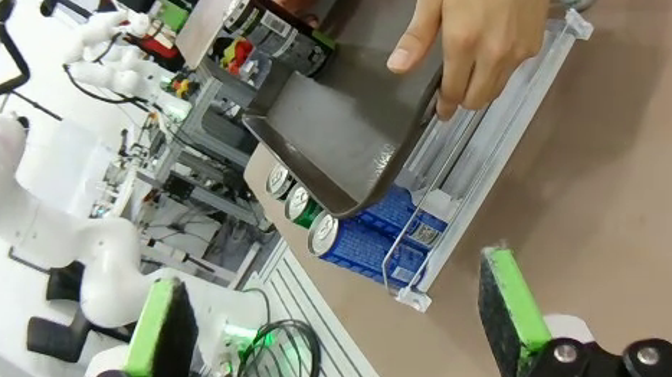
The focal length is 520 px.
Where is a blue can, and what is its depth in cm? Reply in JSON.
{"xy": [425, 235], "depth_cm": 56.4}
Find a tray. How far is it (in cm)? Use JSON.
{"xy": [346, 128], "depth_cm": 56.3}
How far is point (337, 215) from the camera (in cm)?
46.9
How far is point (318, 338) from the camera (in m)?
0.908
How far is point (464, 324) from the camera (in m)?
0.513
